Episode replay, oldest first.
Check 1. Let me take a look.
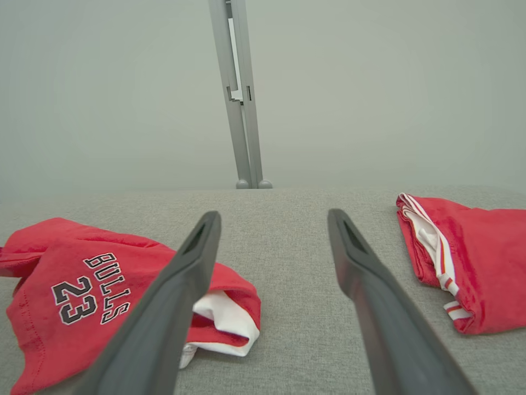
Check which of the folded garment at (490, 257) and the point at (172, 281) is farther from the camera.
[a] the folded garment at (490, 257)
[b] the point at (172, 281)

a

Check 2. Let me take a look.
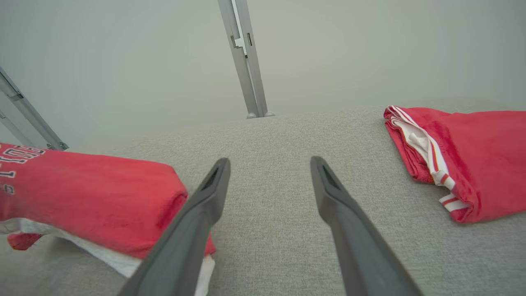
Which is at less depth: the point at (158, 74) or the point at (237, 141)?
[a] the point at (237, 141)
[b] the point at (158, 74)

a

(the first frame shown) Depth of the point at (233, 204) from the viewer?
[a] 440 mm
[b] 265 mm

a

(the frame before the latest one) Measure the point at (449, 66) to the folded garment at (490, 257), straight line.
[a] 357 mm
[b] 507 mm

b

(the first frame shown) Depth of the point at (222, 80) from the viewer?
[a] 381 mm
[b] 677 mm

b

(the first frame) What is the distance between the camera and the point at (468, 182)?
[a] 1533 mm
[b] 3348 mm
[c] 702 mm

c

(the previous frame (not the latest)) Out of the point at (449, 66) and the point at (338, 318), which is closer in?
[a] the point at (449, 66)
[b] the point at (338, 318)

b

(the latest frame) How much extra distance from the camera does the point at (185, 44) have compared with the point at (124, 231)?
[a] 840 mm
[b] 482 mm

b

